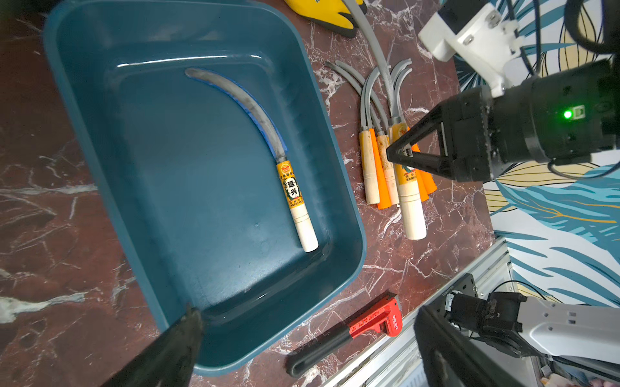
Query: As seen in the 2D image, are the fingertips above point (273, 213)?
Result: no
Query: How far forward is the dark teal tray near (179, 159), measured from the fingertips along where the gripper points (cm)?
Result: 19.2 centimeters
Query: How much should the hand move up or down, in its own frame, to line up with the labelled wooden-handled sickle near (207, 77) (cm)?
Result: up: 8.7 centimeters
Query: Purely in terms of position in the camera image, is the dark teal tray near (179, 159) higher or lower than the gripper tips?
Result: higher
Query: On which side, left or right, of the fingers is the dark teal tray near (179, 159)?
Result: left
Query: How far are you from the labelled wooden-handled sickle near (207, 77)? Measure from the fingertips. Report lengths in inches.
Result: 11.9 inches
